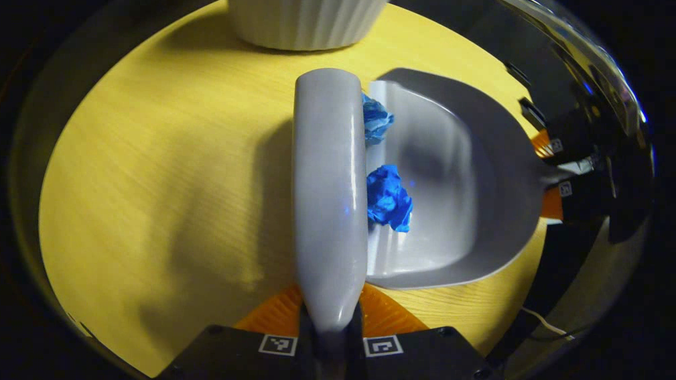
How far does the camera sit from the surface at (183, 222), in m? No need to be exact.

0.14 m.

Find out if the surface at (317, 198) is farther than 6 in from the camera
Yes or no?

No.

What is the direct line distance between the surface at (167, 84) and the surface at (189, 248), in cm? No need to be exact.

21 cm.

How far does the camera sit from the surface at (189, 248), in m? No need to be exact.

0.13 m.

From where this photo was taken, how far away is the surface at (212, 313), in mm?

122 mm.

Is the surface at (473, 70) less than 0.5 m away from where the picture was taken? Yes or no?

Yes.

